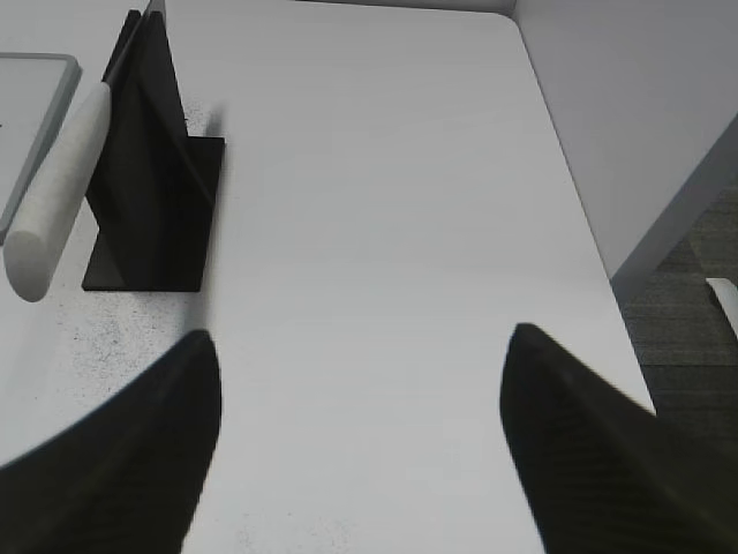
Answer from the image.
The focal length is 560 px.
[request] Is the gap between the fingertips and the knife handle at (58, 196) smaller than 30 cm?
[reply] Yes.
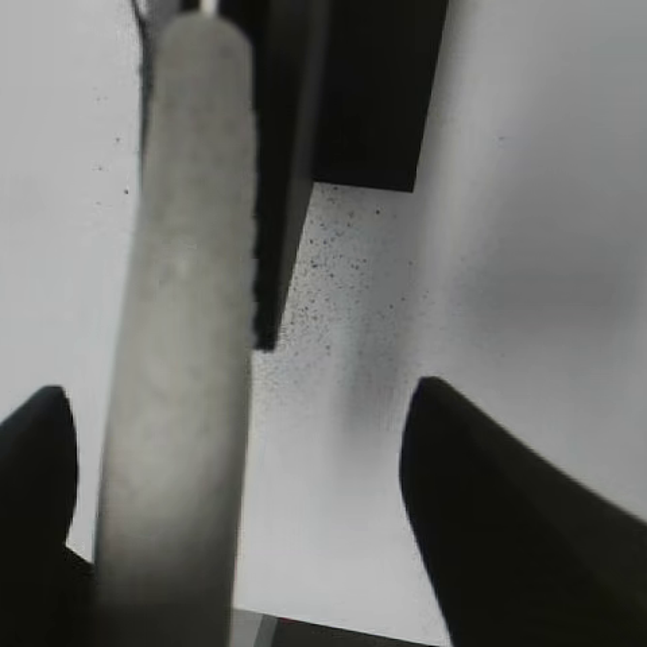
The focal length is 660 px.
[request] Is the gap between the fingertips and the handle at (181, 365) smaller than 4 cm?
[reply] No.
